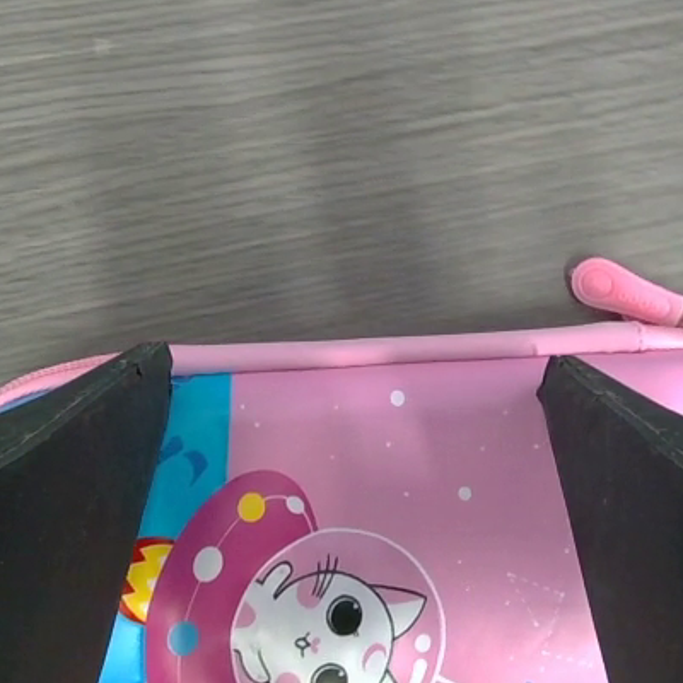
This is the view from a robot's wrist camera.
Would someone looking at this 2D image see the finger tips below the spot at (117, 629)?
no
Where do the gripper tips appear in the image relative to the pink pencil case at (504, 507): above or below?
above
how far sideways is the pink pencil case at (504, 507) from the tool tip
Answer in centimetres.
right: 3 centimetres
